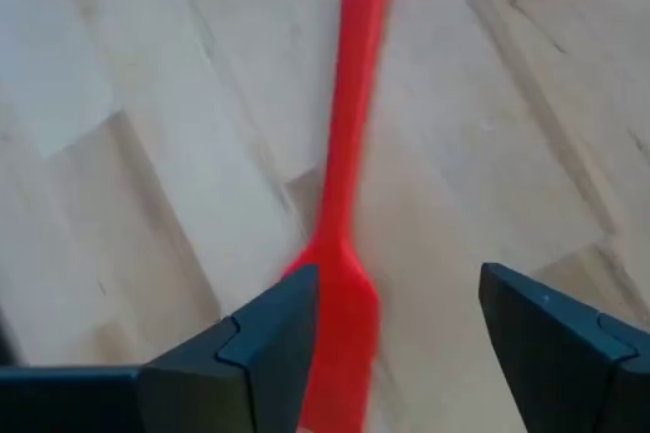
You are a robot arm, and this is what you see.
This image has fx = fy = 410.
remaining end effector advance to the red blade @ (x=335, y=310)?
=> 0.019 m
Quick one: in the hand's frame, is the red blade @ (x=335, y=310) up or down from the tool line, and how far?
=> down 0.024 m
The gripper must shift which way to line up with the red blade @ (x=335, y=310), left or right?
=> left
